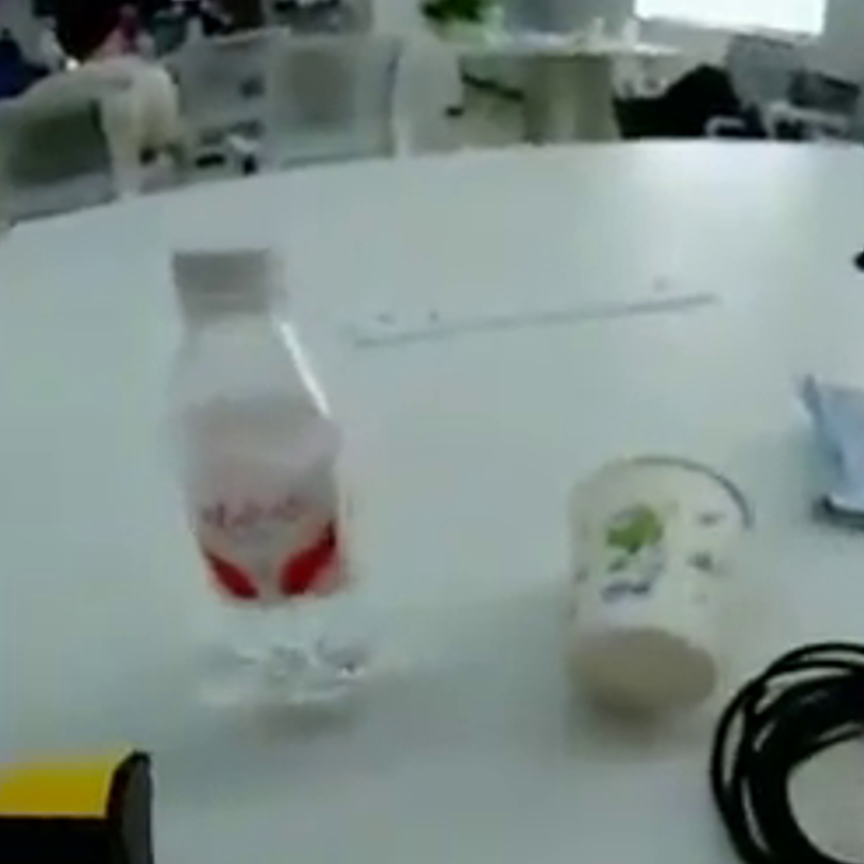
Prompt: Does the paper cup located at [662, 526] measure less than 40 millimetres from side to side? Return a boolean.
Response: False

